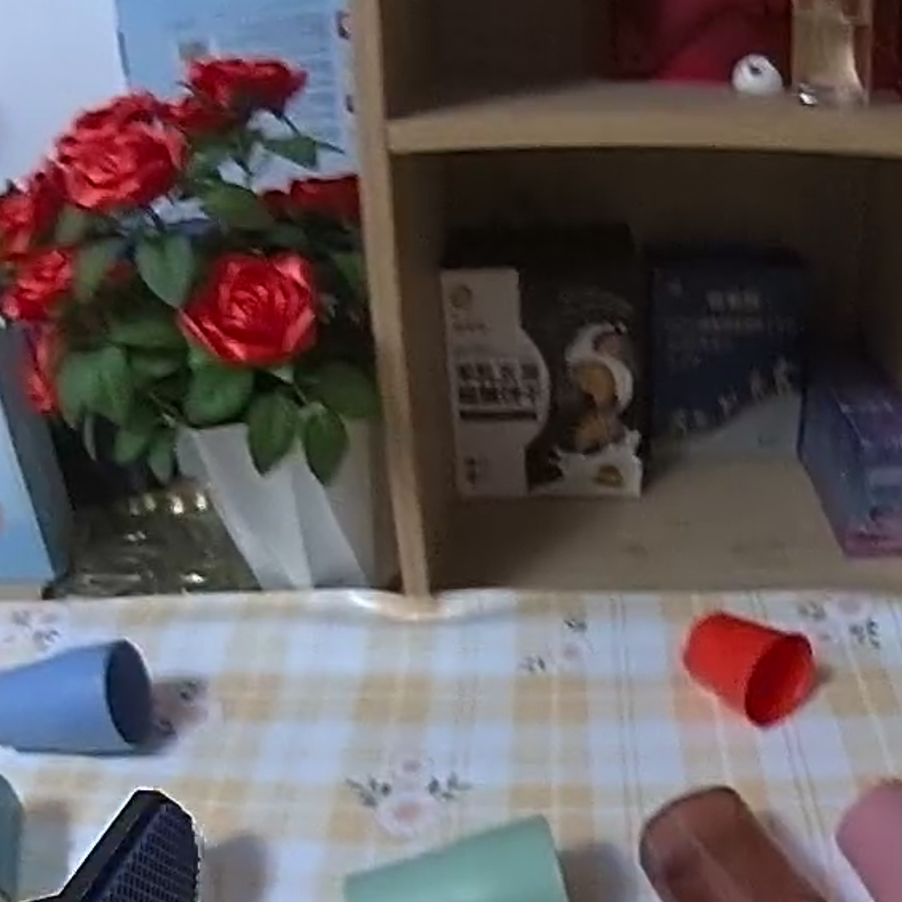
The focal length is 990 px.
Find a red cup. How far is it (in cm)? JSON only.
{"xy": [752, 668], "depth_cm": 59.8}
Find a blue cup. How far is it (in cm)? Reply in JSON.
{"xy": [87, 704], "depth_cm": 57.0}
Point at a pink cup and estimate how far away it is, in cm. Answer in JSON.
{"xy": [877, 834], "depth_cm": 48.4}
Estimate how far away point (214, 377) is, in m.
0.59
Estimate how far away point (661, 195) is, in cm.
91.3
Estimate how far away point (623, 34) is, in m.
0.74
